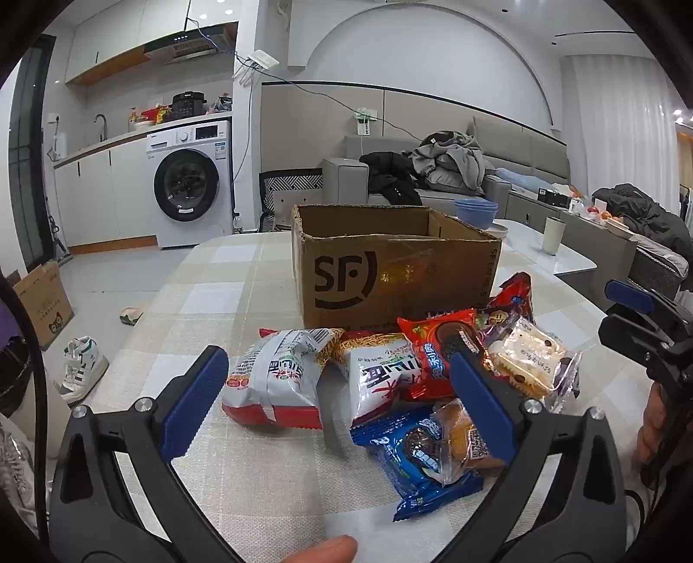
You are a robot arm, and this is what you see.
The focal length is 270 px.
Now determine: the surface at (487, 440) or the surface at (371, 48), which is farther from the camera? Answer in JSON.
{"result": "surface at (371, 48)"}
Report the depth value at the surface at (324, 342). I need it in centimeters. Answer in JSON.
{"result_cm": 23.9}
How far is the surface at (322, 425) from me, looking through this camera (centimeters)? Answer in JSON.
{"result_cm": 20.0}
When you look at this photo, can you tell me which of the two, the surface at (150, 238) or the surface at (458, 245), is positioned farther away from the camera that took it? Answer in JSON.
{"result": "surface at (150, 238)"}
